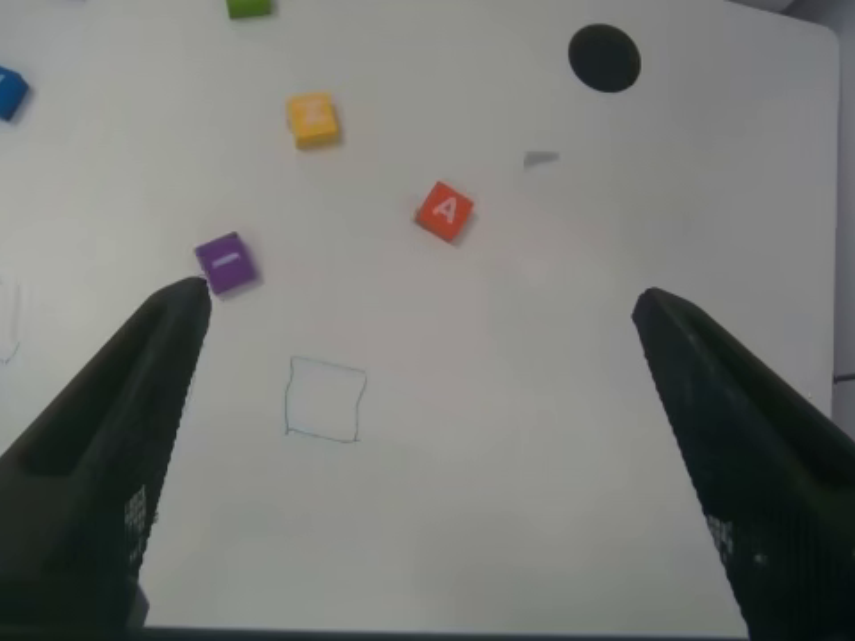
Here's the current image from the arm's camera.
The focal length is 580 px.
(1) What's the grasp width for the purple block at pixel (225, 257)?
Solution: Just about 2.9 centimeters.
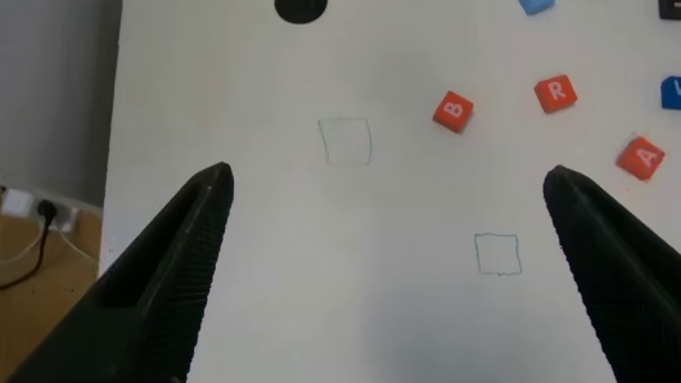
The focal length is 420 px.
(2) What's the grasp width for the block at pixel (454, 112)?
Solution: Just about 3.1 centimeters.
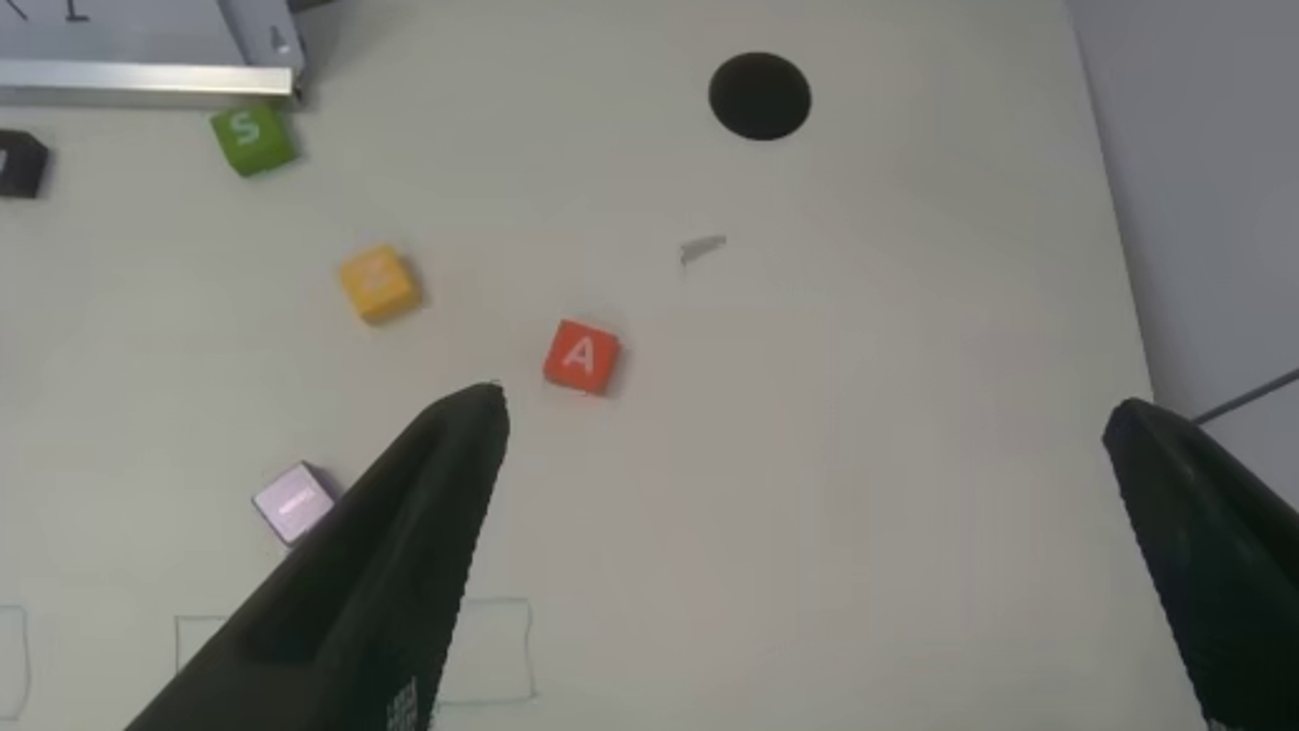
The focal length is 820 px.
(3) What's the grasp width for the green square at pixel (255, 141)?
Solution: Just about 3.1 centimeters.
